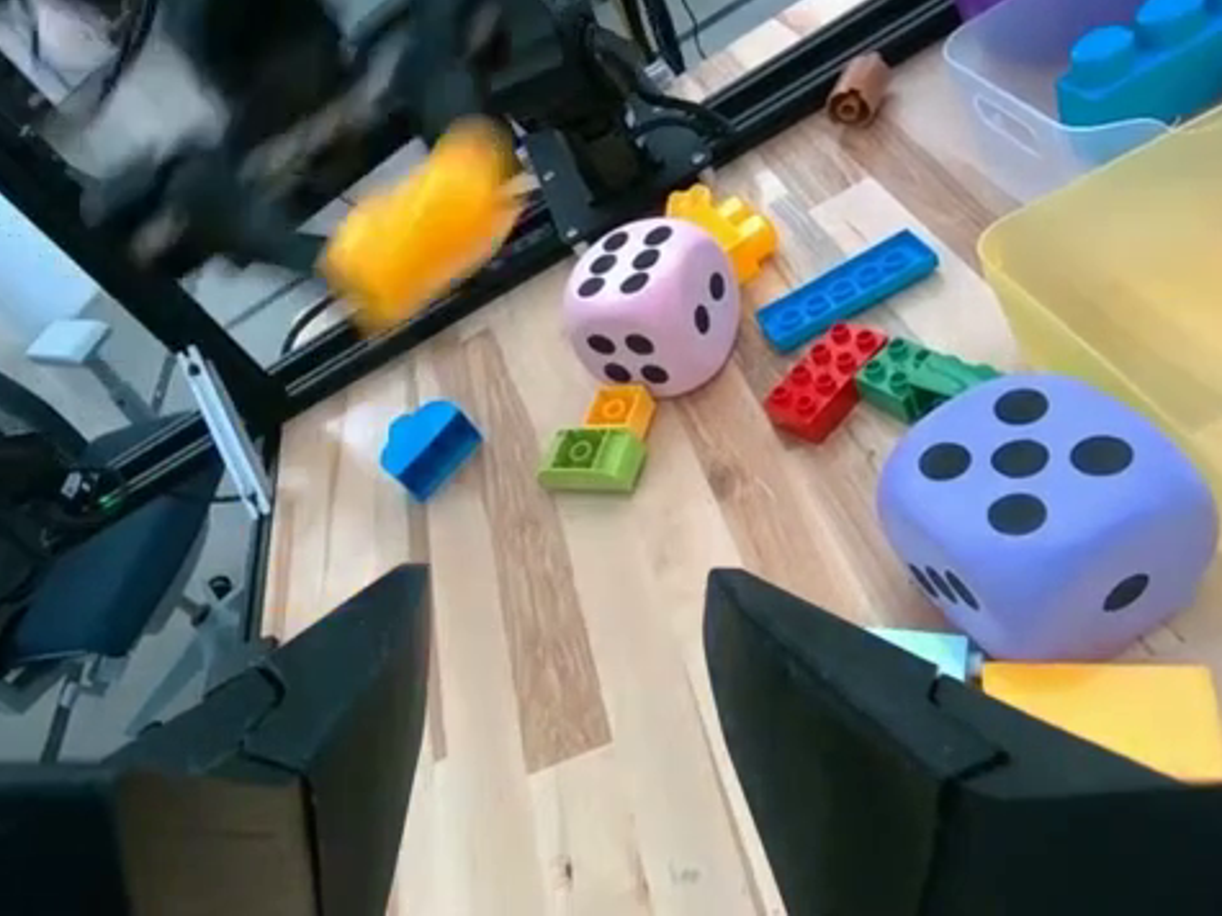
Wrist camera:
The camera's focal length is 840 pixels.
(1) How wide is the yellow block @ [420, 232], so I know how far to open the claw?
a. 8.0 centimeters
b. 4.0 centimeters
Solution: b
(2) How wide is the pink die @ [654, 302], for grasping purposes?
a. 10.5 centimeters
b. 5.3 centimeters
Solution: a
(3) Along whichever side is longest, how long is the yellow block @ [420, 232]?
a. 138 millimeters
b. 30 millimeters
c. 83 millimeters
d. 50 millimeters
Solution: c
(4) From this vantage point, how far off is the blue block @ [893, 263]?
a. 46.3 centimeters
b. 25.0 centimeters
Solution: a
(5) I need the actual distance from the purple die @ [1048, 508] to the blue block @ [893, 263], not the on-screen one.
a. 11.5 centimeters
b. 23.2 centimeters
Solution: b
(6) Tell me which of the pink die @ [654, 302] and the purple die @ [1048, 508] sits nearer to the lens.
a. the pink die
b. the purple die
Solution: b
